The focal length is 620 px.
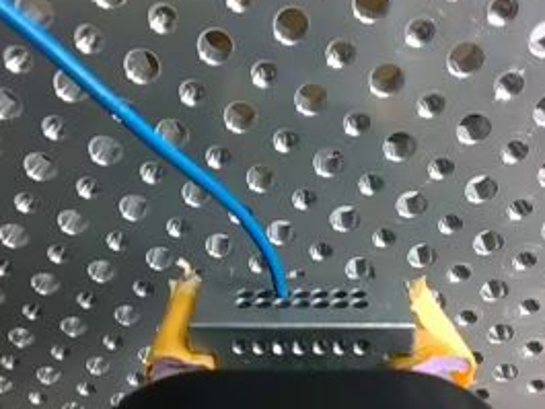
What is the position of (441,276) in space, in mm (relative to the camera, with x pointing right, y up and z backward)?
(54, -23, -197)

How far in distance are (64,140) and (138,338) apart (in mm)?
78

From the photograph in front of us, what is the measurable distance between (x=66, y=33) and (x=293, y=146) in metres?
0.07

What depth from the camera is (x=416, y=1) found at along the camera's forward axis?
15.0cm

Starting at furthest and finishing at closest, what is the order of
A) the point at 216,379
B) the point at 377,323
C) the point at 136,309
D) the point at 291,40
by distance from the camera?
1. the point at 136,309
2. the point at 291,40
3. the point at 377,323
4. the point at 216,379

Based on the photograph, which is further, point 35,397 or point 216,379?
point 35,397

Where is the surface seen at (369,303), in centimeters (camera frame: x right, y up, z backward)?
(1.7, -1.8, -11.1)

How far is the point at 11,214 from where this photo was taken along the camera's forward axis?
0.19 metres

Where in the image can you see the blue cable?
(159, 142)

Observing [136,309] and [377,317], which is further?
[136,309]

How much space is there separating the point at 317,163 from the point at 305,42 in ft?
0.12

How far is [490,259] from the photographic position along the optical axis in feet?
0.63

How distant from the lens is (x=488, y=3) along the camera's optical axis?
0.15m

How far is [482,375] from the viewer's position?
222 mm

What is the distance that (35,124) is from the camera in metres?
0.17

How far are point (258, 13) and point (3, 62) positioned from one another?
0.222ft

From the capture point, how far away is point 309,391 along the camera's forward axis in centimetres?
8.3

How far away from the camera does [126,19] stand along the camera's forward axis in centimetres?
15.6

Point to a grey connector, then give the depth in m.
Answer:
(303, 325), 0.106 m
